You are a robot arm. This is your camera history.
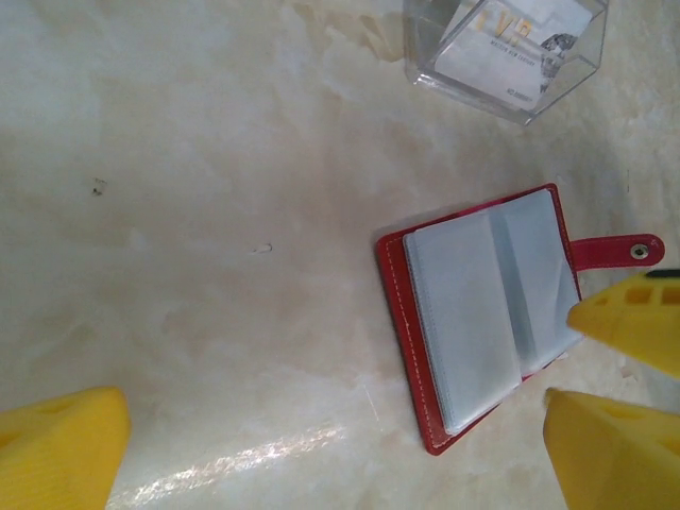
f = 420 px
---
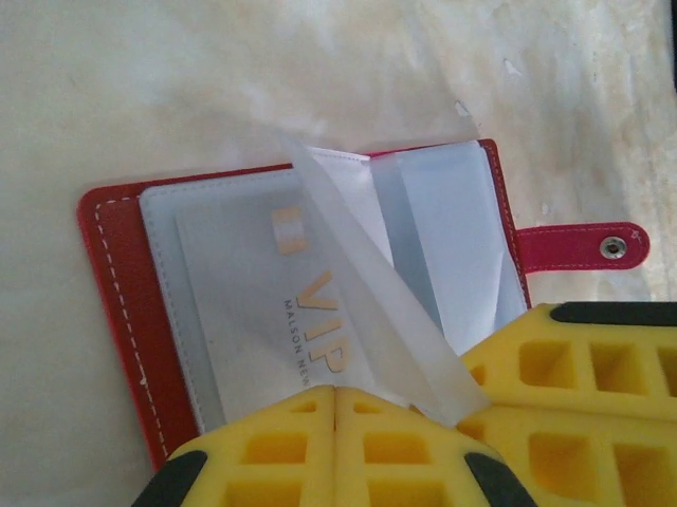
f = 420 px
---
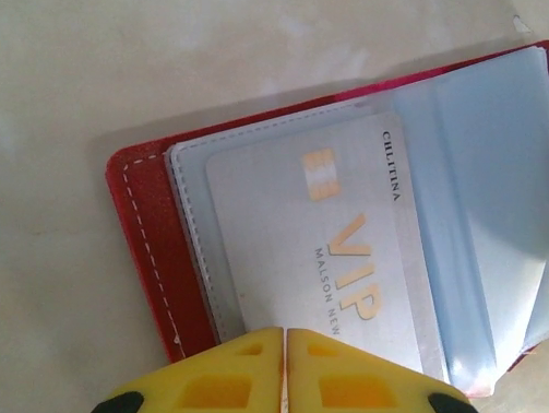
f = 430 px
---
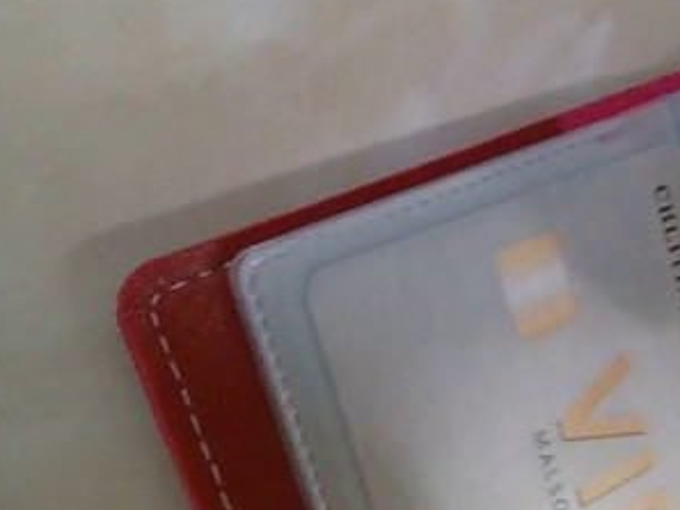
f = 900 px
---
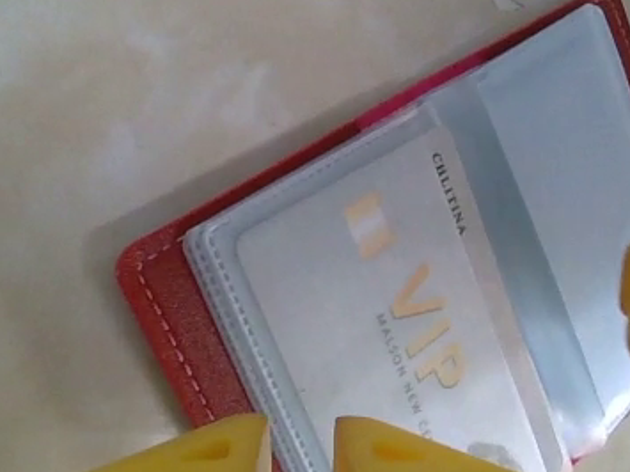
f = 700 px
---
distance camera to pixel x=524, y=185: 15.8 centimeters
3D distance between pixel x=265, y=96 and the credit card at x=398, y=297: 4.6 centimeters
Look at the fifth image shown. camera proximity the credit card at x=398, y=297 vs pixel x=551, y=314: The credit card at x=398, y=297
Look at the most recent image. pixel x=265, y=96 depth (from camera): 13.4 centimeters
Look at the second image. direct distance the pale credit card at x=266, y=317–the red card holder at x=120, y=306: 3.2 centimeters
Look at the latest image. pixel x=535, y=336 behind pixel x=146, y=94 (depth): 3.9 centimeters
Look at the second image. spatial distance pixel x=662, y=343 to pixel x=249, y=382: 8.6 centimeters
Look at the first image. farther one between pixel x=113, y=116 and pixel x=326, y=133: Pixel x=326, y=133
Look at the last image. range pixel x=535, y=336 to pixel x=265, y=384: 6.9 centimeters
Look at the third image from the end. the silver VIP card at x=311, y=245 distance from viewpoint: 10.1 centimeters
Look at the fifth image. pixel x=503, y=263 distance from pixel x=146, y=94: 8.4 centimeters
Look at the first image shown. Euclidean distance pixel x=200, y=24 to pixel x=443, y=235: 13.2 centimeters
